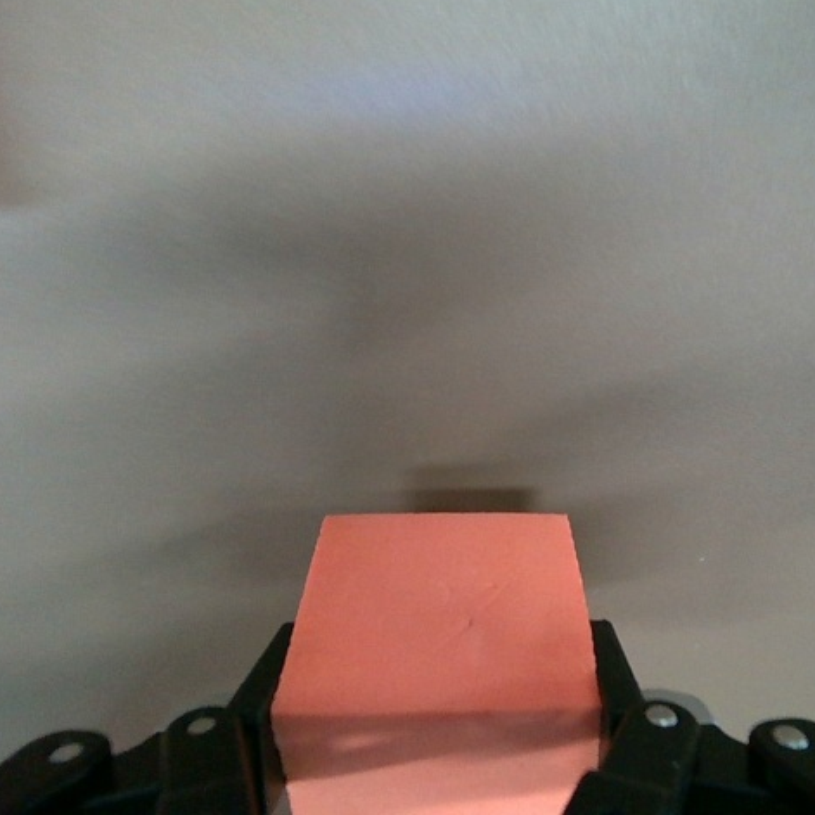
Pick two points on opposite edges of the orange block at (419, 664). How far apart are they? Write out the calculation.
Physical size ≈ 6.0 cm
Endpoints: (286, 664), (594, 664)
Apparent size = 594 - 286 = 308 px
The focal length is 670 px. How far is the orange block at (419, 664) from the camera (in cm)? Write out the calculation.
Distance = focal length × physical size / apparent size = 670 × 6.0 / 308 = 13.1 cm
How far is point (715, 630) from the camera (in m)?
0.219
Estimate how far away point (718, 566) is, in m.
0.207
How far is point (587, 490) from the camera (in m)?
0.194
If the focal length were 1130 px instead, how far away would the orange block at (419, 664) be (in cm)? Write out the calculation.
Distance = focal length × physical size / apparent size = 1130 × 6.0 / 308 = 22.0 cm
